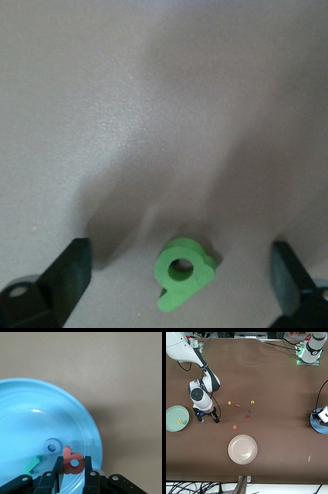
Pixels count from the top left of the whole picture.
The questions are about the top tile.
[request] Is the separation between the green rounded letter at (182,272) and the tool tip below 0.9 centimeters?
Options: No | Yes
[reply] No
